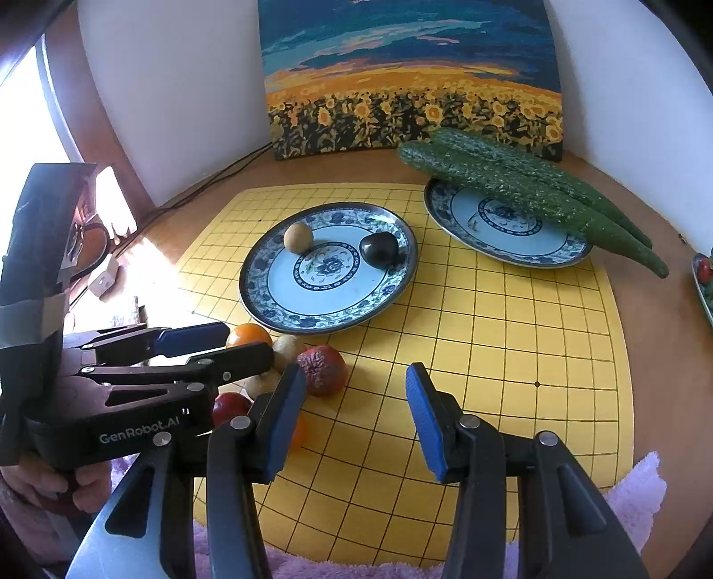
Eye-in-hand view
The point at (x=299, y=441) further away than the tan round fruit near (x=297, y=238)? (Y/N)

N

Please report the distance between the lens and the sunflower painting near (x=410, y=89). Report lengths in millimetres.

Roughly 316 millimetres from the viewpoint.

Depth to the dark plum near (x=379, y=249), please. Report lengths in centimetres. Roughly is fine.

The depth is 20 centimetres.

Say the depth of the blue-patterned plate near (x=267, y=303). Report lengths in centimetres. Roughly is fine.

21 centimetres from the camera.

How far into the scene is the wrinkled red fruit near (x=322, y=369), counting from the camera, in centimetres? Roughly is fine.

14 centimetres from the camera.

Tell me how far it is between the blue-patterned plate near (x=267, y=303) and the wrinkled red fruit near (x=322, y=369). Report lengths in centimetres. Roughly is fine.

My estimate is 9 centimetres.

